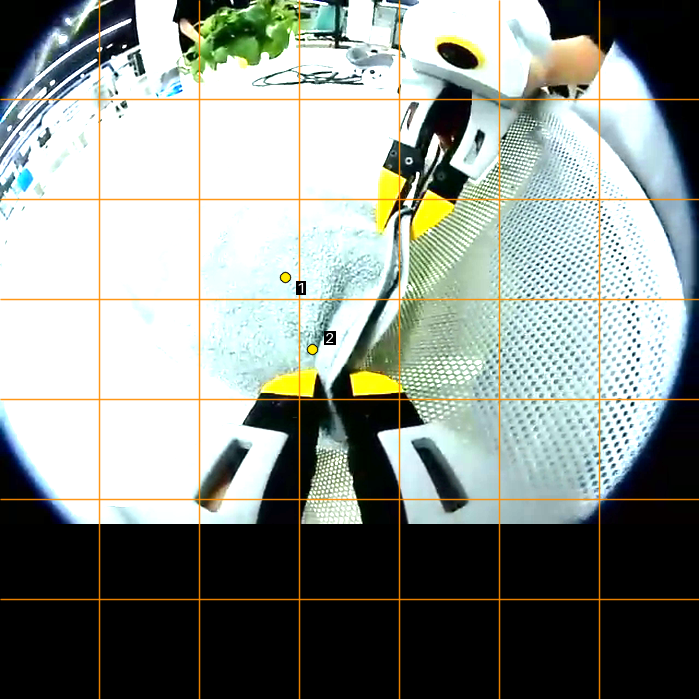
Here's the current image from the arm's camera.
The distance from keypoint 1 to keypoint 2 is 50 millimeters.
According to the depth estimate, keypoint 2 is 123 millimeters from the camera.
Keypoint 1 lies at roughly 147 millimeters from the camera.
